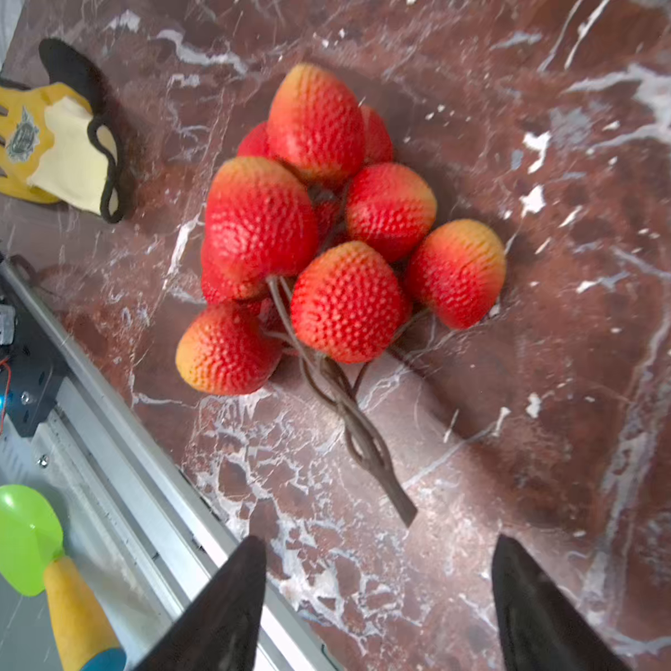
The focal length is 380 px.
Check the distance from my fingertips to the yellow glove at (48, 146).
Around 37 centimetres to the yellow glove at (48, 146).
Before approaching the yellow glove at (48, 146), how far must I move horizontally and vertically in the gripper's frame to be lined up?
The gripper should go 25 centimetres to the left and 8 centimetres up.
